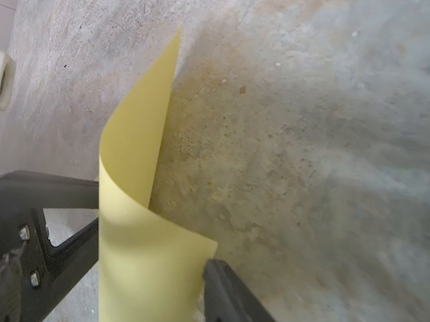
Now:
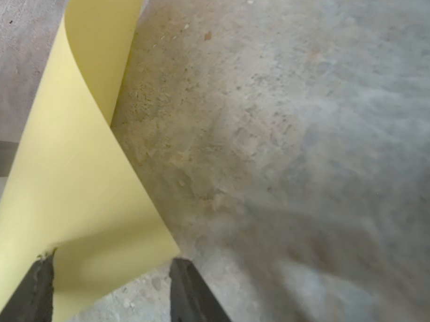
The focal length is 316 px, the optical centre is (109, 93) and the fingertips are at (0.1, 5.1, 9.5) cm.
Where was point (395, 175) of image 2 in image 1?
[403, 216]
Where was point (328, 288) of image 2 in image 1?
[351, 312]
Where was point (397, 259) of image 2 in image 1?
[408, 288]
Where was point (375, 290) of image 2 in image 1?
[391, 314]
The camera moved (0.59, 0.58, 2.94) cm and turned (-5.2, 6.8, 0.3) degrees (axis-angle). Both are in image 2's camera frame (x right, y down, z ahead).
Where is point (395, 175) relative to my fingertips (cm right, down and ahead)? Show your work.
Match in image 1: (403, 216)
Lens distortion: small
Corrected for the turn = (403, 216) rotated by (5.2, -6.8, -0.3) degrees = (333, 173)
Disparity in x = 333 - 395 = -62 px
Pixels from centre = 333 - 109 = 224 px
Depth = (focal length * move right - pixels from centre * move ahead) / disparity = (316 * 0.59 - 224 * 2.94) / (-62) = (186.44 - 658.56) / (-62) = -472.12 / (-62) = 7.6 cm
Right of the camera: about 6.9 cm
Down from the camera: about 1.8 cm
Offset = (right, down, depth) - fingertips = (6.9, 1.8, 7.6) - (0.1, 5.1, 9.5) = (6.8, -3.3, -1.9) cm
Would closing now pinch that exact spot? no
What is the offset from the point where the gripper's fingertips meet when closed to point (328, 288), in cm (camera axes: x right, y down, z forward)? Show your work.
Match in image 1: (351, 312)
Lens distortion: small
Corrected for the turn = (351, 312) rotated by (5.2, -6.8, -0.3) degrees = (287, 257)
Disparity in x = 287 - 328 = -41 px
Pixels from centre = 287 - 109 = 178 px
Depth = (focal length * move right - pixels from centre * move ahead) / disparity = (316 * 0.59 - 178 * 2.94) / (-41) = (186.44 - 523.32) / (-41) = -336.88 / (-41) = 8.2 cm
Right of the camera: about 5.7 cm
Down from the camera: about 4.8 cm
Offset = (right, down, depth) - fingertips = (5.7, 4.8, 8.2) - (0.1, 5.1, 9.5) = (5.6, -0.3, -1.3) cm
Would closing now pinch that exact spot? no
